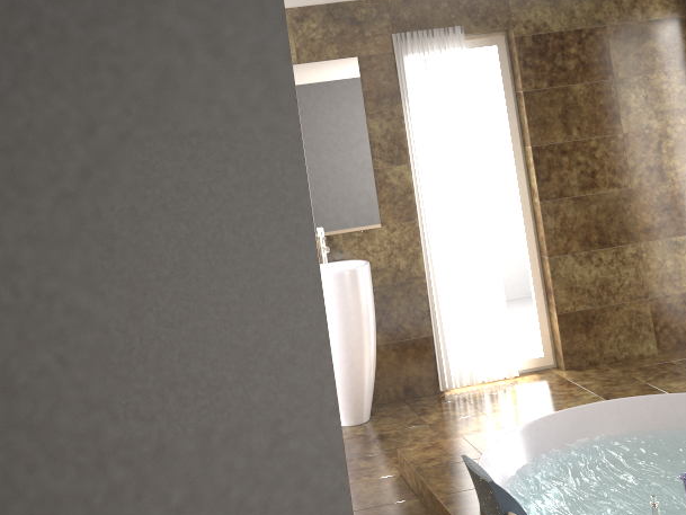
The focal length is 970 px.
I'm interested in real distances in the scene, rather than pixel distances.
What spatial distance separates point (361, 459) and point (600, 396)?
4.93 ft

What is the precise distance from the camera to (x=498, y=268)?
20.8 ft

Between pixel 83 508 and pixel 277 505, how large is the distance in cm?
41

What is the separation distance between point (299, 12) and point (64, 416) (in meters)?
4.22

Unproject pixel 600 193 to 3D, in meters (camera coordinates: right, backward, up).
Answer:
(1.67, -6.44, 0.43)

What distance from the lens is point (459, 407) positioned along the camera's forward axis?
6.04 m

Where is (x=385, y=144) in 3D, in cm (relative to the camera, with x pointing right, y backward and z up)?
(27, -613, 71)

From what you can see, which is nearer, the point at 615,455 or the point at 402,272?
the point at 615,455

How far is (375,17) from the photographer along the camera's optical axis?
603 cm

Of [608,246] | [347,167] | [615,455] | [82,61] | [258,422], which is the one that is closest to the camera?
[82,61]

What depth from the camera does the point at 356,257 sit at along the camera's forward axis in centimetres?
617

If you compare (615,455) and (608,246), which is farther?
(608,246)

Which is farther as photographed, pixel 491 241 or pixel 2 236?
pixel 491 241

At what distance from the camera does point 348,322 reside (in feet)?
18.9

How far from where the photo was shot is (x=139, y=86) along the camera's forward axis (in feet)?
6.90

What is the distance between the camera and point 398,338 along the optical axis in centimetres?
627

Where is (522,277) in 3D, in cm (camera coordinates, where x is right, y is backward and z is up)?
(162, -914, -16)

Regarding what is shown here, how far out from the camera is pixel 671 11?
6421 mm

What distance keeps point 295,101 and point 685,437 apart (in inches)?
133

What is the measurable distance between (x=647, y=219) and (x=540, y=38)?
1.36 m

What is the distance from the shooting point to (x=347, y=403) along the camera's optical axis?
5.88 m

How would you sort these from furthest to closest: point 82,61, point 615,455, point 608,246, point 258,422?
point 608,246 → point 615,455 → point 258,422 → point 82,61

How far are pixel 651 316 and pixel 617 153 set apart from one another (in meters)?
1.06
